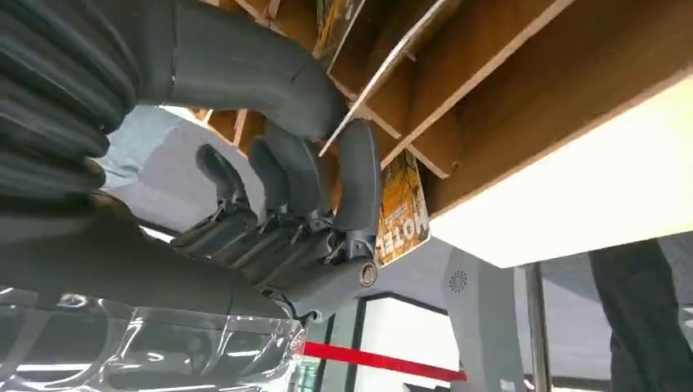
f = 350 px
**Question:** How far into the scene is point (x=645, y=113), counting from the camera?
**Answer:** It's roughly 25.6 centimeters from the lens.

**Question:** How far does the camera sit from point (x=176, y=181)?
**Answer:** Its depth is about 217.5 centimeters.

**Question:** What's the z-distance of point (x=647, y=251) from the camera?
**Answer:** 144.7 centimeters.

**Question:** Judging from the image, how far is point (x=647, y=251) from point (x=176, y=181)?
**Answer:** It comes to 243.6 centimeters.

**Question:** How far does point (x=607, y=170) lie from the point of view of this shot?
**Answer:** About 31.8 centimeters.

**Question:** I want to know how far point (x=611, y=179) is from the camera.
**Answer:** Point (x=611, y=179) sits about 32.8 centimeters away.

**Question:** Does point (x=445, y=224) appear closer to the camera than point (x=149, y=114) in this picture? Yes or no?
**Answer:** yes

